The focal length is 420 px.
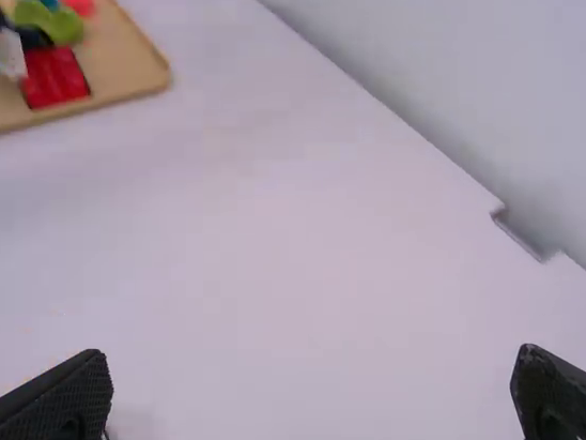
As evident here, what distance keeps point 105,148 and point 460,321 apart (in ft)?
1.202

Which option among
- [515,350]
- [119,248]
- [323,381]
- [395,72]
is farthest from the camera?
[395,72]

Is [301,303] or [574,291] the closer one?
[301,303]

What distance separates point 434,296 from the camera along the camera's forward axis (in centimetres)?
34.4

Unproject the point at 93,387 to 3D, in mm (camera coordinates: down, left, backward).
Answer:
(35, 42, -90)

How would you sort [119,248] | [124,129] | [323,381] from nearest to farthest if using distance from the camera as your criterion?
1. [323,381]
2. [119,248]
3. [124,129]

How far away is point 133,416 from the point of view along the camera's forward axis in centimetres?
26.9

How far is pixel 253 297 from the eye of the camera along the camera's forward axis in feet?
1.082

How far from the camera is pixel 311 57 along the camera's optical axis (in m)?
0.570

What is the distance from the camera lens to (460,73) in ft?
1.429

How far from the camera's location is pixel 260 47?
57.2 cm

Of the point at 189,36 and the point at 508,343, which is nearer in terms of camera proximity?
the point at 508,343

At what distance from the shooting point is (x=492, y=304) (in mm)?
342

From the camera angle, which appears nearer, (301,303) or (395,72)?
(301,303)

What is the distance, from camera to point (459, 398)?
0.291 metres

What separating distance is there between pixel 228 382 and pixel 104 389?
8.08 inches

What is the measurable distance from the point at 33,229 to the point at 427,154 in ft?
1.273

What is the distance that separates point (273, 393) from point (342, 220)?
0.167 meters

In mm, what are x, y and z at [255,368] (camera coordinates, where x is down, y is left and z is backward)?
(104, 26, -294)

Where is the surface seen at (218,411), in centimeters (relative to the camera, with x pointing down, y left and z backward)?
(12.5, 4.8, -27.5)

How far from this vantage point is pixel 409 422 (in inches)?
10.98

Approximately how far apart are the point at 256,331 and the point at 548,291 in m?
0.254

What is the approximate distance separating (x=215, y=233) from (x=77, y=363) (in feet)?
0.925
